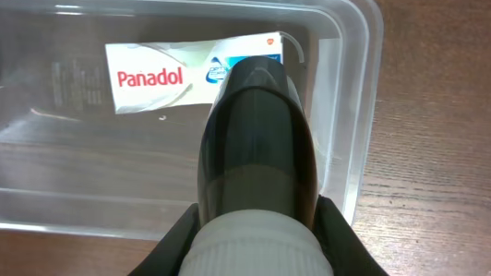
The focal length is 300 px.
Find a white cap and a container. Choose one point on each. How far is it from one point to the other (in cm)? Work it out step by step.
White cap: at (255, 243), depth ~ 6.0 cm
Container: at (65, 168), depth ~ 26.4 cm
Difference across the image ~ 16.1 cm
Depth difference = 26.4 - 6.0 = 20.4 cm
Straight-line distance = sqrt(difference across the image**2 + depth difference**2) = sqrt(16.1**2 + 20.4**2) = 26.0 cm
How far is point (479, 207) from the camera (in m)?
0.258
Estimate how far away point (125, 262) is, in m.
0.281
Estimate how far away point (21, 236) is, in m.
0.280
